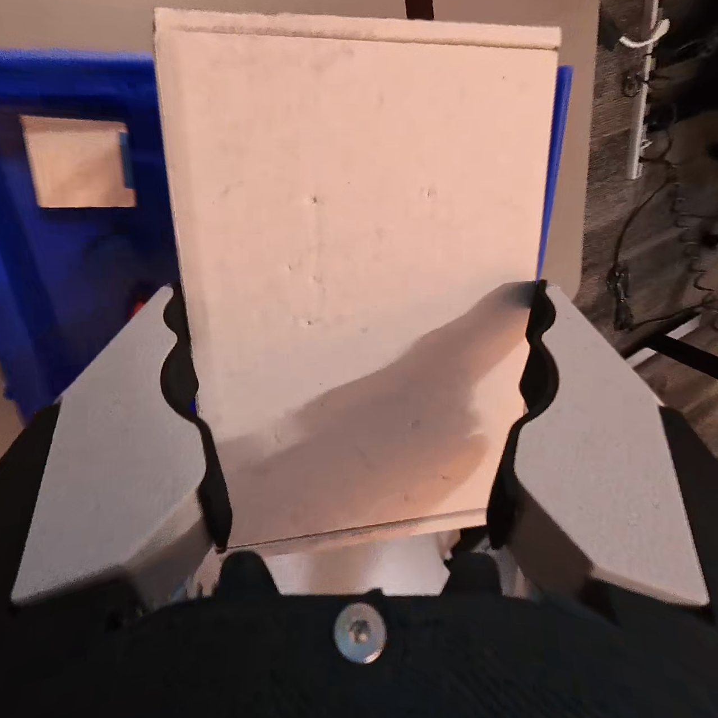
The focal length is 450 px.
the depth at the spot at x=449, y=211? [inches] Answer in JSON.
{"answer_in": 4.9}
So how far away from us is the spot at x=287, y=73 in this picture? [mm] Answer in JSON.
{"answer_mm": 105}
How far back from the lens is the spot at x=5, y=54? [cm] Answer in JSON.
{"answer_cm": 13.0}
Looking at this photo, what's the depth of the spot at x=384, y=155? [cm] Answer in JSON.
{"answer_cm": 11.5}
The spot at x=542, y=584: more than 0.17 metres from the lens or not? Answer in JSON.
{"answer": false}
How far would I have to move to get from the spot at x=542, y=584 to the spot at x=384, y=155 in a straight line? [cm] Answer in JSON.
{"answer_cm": 10.1}
